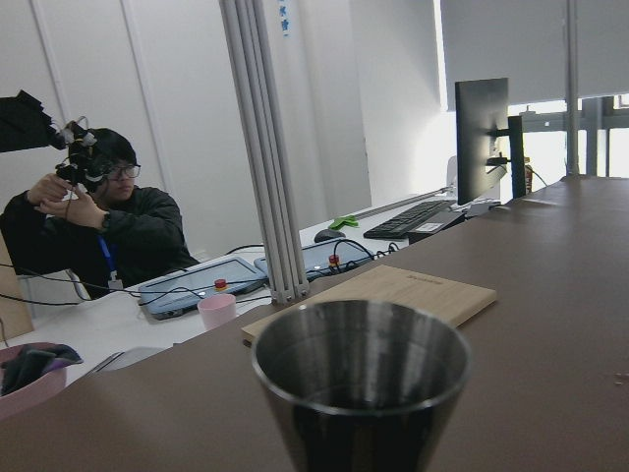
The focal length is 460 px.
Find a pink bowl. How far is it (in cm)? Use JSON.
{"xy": [49, 383], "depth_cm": 68.8}
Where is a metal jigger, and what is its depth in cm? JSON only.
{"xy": [364, 378], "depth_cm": 11.8}
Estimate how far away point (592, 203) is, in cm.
118.9
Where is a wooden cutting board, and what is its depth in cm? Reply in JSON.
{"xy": [450, 300], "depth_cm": 70.8}
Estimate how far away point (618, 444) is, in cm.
41.2
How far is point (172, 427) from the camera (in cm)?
52.2
